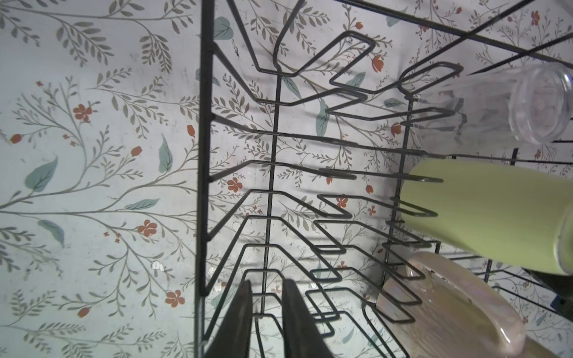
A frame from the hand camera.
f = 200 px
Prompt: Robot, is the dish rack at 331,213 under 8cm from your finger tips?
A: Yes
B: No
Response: B

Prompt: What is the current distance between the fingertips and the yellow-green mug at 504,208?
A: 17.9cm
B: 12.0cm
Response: A

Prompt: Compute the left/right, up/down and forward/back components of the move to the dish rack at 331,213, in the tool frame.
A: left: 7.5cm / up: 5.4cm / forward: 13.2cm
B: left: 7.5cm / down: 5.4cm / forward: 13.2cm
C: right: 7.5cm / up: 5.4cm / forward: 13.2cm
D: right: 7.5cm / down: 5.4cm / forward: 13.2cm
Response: D

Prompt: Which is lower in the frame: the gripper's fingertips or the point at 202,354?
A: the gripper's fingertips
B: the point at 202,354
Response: B

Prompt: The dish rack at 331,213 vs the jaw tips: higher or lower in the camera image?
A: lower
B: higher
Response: B

